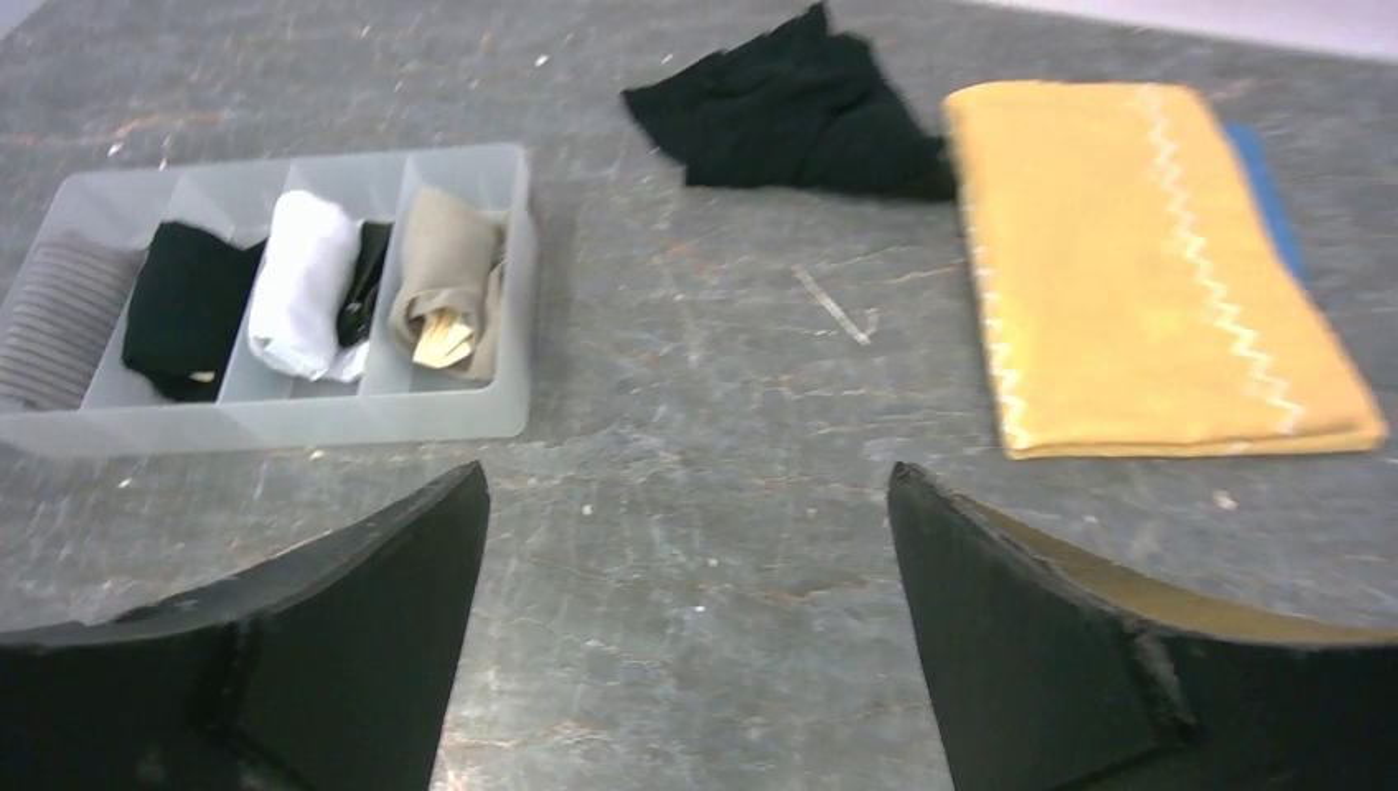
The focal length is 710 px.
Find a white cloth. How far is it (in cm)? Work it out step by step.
Position in the image: (312, 243)
Endpoints: (307, 191), (307, 378)
Span in the image = 378 − 191 = 187 px
Physical span ≈ 10.8 cm
Depth = focal length × physical span / span in the image = 710 × 10.8 / 187 = 41.0 cm
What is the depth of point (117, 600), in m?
0.37
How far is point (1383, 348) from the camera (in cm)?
40.1
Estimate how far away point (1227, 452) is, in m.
0.37
